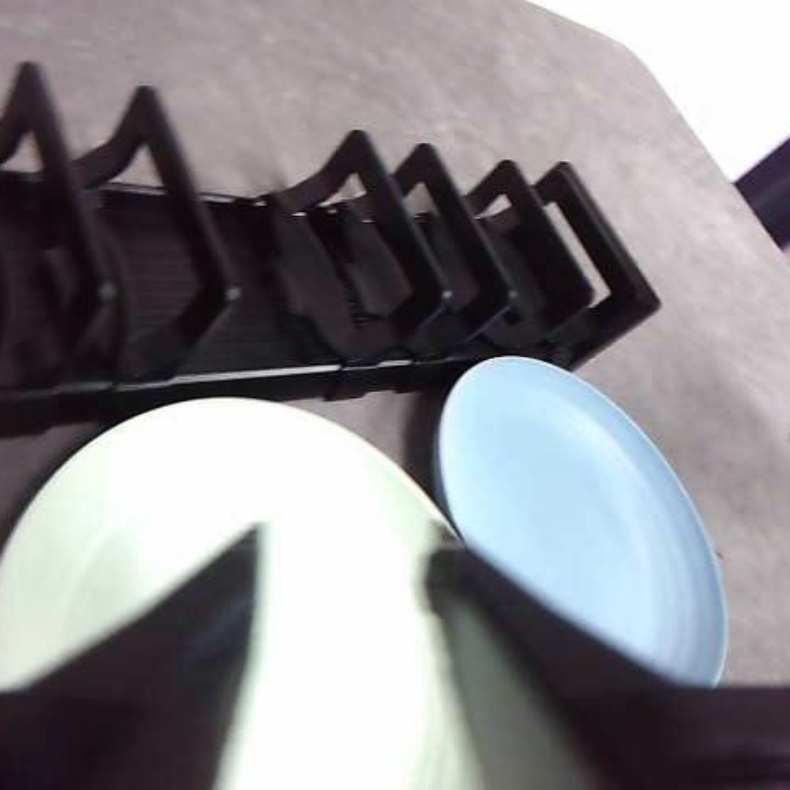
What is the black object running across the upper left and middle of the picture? A dish rack
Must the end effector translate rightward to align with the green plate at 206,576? nope
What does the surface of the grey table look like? It has a mottled look with lighter and darker patches of grey.
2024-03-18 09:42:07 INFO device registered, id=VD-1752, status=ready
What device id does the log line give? The log line gives the device id as VD-1752.
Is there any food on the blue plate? No, it's empty.
